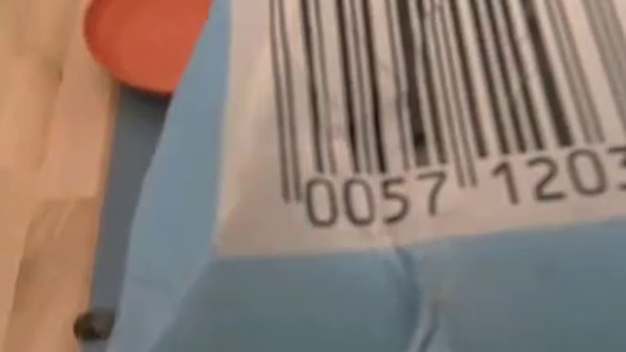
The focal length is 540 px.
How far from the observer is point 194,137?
0.065m

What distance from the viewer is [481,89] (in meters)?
0.062

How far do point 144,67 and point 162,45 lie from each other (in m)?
0.032

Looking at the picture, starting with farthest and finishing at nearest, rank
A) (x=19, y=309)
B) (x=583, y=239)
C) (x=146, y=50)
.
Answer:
1. (x=146, y=50)
2. (x=19, y=309)
3. (x=583, y=239)

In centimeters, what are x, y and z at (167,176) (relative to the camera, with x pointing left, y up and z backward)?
(1.7, 0.0, -6.5)

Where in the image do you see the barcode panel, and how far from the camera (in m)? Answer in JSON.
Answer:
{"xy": [458, 70], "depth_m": 0.063}

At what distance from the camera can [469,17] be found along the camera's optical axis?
6.5 cm

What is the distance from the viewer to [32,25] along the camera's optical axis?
54.4 centimetres

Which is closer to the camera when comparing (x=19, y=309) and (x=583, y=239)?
(x=583, y=239)

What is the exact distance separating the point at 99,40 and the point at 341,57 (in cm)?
48.2

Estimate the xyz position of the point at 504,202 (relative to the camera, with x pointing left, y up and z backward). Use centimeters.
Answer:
(-2.0, -0.3, -5.7)

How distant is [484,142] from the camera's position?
0.059m

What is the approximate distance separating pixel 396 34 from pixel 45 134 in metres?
0.464

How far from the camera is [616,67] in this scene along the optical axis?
0.061m

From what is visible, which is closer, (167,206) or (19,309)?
(167,206)

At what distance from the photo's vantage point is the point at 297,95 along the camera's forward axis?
0.063 metres

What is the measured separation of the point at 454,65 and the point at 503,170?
14 millimetres

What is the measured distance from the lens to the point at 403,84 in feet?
0.205
